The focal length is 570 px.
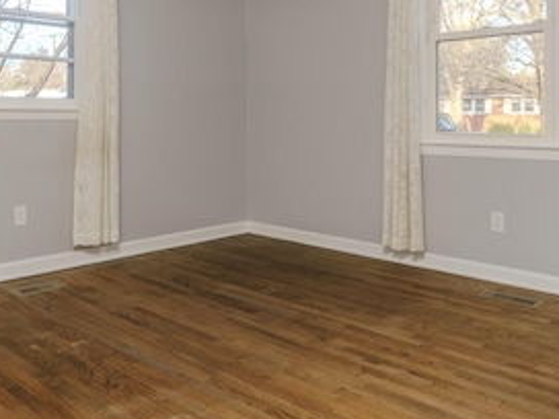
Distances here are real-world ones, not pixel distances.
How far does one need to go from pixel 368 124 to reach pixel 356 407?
2564 millimetres

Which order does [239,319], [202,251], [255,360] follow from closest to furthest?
[255,360] → [239,319] → [202,251]

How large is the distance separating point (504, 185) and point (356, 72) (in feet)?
4.33

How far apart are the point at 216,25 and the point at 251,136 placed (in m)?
1.05

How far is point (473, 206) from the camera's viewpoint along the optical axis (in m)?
4.00

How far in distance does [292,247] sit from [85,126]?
1930 millimetres

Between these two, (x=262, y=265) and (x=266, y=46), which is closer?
(x=262, y=265)

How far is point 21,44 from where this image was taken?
11.5ft

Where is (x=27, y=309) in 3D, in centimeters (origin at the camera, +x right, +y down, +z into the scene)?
(-140, 54, 309)

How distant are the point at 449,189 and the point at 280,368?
6.86ft

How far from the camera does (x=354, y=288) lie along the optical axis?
146 inches

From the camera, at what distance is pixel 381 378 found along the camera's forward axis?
2489 mm

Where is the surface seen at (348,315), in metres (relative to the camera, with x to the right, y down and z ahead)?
(0.34, 0.54, 3.22)

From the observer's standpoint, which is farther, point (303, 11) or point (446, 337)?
point (303, 11)

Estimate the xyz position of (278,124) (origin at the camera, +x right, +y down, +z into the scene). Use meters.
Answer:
(-0.03, -0.76, 4.93)

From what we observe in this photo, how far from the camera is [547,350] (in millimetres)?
2865

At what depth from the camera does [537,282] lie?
3.78 metres

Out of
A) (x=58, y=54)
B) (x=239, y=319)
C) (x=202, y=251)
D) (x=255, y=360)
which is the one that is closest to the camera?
(x=255, y=360)

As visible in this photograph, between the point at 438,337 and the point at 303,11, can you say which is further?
the point at 303,11

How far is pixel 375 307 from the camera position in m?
3.37

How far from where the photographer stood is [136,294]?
11.2 ft

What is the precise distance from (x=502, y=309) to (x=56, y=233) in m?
2.79

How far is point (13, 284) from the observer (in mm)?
3500
